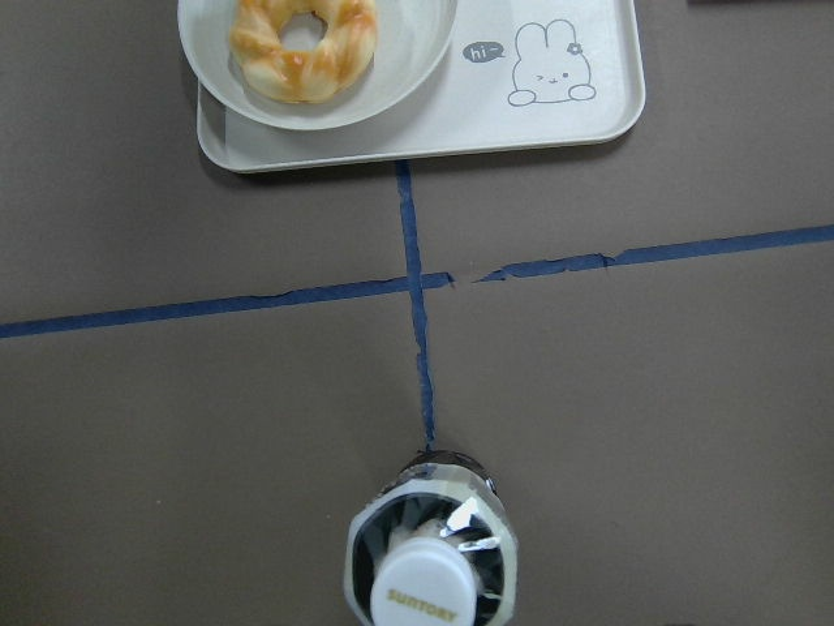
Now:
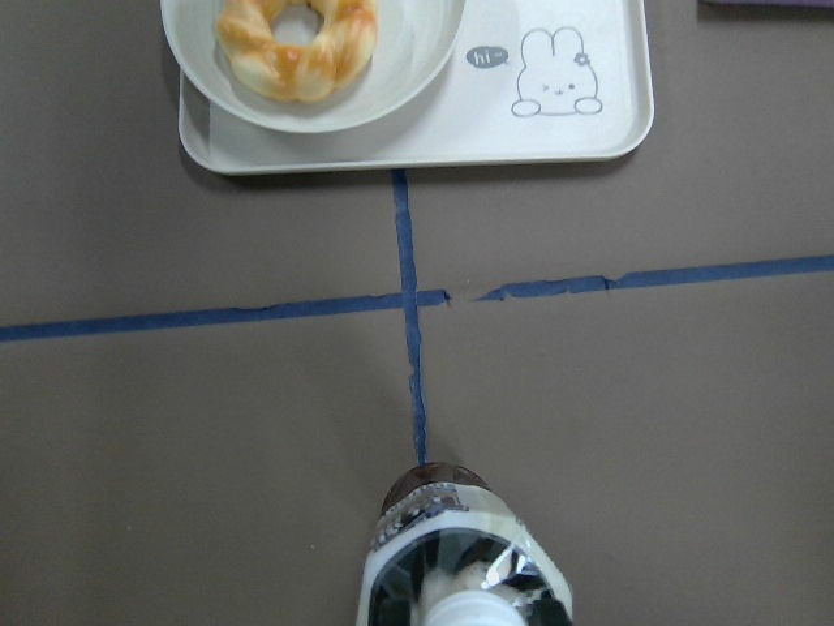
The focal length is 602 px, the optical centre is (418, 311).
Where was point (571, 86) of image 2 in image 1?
[565, 75]
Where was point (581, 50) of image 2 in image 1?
[574, 40]
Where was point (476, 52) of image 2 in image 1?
[472, 48]
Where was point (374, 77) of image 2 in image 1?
[376, 76]
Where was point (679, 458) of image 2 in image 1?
[682, 428]
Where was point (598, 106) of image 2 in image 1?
[592, 92]
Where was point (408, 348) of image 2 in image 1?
[414, 329]
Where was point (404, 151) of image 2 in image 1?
[406, 144]
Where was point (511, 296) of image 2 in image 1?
[512, 276]
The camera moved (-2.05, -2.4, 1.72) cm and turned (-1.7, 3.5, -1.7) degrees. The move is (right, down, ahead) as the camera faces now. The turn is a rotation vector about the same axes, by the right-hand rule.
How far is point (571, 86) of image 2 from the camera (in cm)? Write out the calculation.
Same point in image 1: (565, 75)
Lens distortion: small
With the camera's turn undone = (565, 75) rotated by (1.7, -3.5, 1.7) degrees = (535, 61)
Parallax in x = 535 - 571 = -36 px
Pixels from centre = 535 - 418 = 117 px
Depth = (focal length * move right - pixels from centre * move ahead) / parallax = (602 * (-2.05) - 117 * 1.72) / (-36) = (-1234.1 - 201.24) / (-36) = -1435.34 / (-36) = 39.9 cm
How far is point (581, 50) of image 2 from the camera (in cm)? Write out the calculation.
Same point in image 1: (574, 40)
Lens distortion: small
With the camera's turn undone = (574, 40) rotated by (1.7, -3.5, 1.7) degrees = (545, 27)
Parallax in x = 545 - 581 = -36 px
Pixels from centre = 545 - 418 = 127 px
Depth = (focal length * move right - pixels from centre * move ahead) / parallax = (602 * (-2.05) - 127 * 1.72) / (-36) = (-1234.1 - 218.44) / (-36) = -1452.54 / (-36) = 40.3 cm
